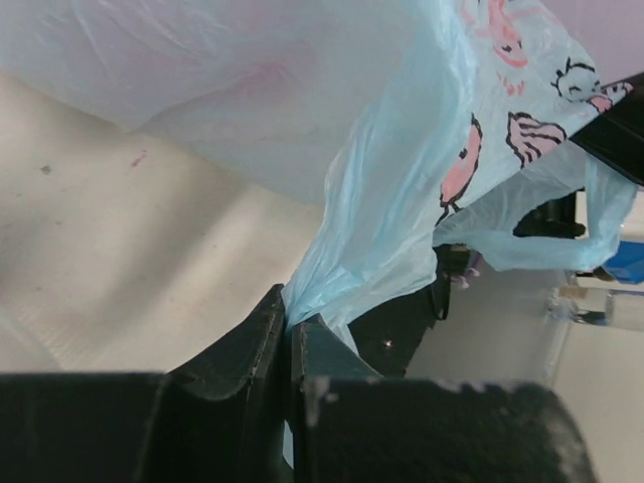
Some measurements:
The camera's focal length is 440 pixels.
How far is the spot at pixel (234, 416) from where the picture was taken? Roughly is fine. Answer: 43 millimeters
What's the distance from my viewpoint to the spot at pixel (288, 200)? Roughly is fine. Answer: 377 millimeters
Farther one, the spot at pixel (574, 232) or the spot at pixel (559, 375)? Answer: the spot at pixel (559, 375)
Which is the closer of the two, the spot at pixel (406, 156) or the spot at pixel (482, 278)? Answer: the spot at pixel (406, 156)
